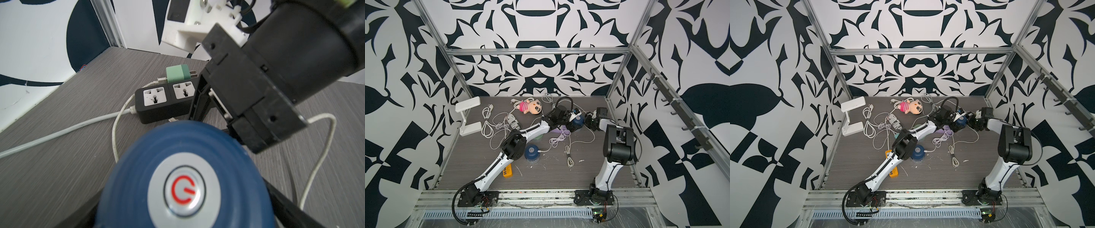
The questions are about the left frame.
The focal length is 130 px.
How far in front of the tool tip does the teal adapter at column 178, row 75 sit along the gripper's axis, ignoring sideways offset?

18.2 centimetres

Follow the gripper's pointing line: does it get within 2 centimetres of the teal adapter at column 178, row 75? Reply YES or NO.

NO

